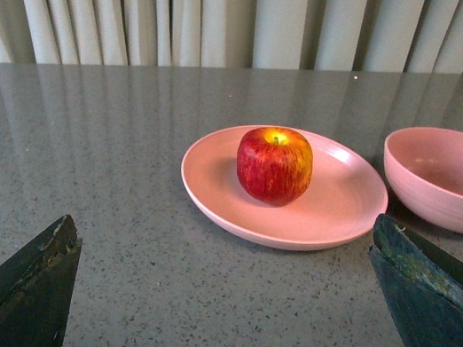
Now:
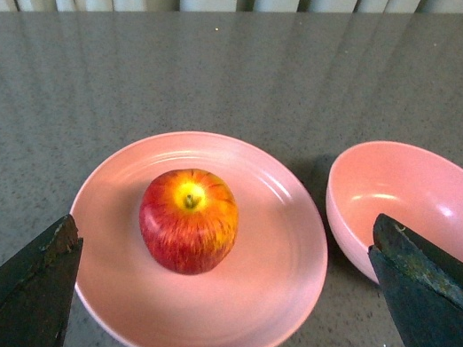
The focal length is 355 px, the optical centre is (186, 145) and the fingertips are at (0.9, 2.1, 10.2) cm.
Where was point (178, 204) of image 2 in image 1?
[268, 140]
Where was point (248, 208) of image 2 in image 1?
[319, 177]
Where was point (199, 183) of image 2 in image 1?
[282, 131]
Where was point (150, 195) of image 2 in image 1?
[247, 136]
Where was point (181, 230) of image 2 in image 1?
[272, 151]
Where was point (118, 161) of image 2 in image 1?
[215, 139]
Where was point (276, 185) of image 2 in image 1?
[341, 162]
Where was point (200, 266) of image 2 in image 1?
[284, 186]
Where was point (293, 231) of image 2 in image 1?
[357, 192]
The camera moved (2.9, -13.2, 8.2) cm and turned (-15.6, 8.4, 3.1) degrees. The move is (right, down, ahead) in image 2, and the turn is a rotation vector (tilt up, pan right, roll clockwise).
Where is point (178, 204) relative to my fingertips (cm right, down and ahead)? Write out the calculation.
Same point in image 1: (268, 140)
Lens distortion: small
With the camera's turn undone = (268, 140) rotated by (15.6, -8.4, -3.1) degrees = (214, 38)
Disparity in y = 38 - 204 = -166 px
Pixels from centre = 38 - 145 = -107 px
Depth = (focal length × move down - pixels from centre × move ahead) / disparity = (355 × (-13.2) - (-107) × 8.2) / (-166) = (-4686 - (-877.4)) / (-166) = -3808.6 / (-166) = 22.9 cm
Right of the camera = (x - centre x) × depth / focal length = (178 - 186) × 22.9 / 355 = -0.5 cm
Down from the camera = (y - centre y) × depth / focal length = (204 - 145) × 22.9 / 355 = 3.8 cm
From the fingertips = (right, down, depth) - fingertips = (-0.5, 3.8, 22.9) - (0.9, 2.1, 10.2) = (-1.4, 1.7, 12.7) cm
Would the fingertips close on that exact spot? no
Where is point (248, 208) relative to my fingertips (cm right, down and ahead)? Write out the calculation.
Same point in image 1: (319, 177)
Lens distortion: small
With the camera's turn undone = (319, 177) rotated by (15.6, -8.4, -3.1) degrees = (263, 74)
Disparity in y = 74 - 208 = -134 px
Pixels from centre = 74 - 145 = -71 px
Depth = (focal length × move down - pixels from centre × move ahead) / disparity = (355 × (-13.2) - (-71) × 8.2) / (-134) = (-4686 - (-582.2)) / (-134) = -4103.8 / (-134) = 30.6 cm
Right of the camera = (x - centre x) × depth / focal length = (248 - 186) × 30.6 / 355 = 5.3 cm
Down from the camera = (y - centre y) × depth / focal length = (208 - 145) × 30.6 / 355 = 5.4 cm
From the fingertips = (right, down, depth) - fingertips = (5.3, 5.4, 30.6) - (0.9, 2.1, 10.2) = (4.4, 3.3, 20.4) cm
Would the fingertips close on that exact spot? no
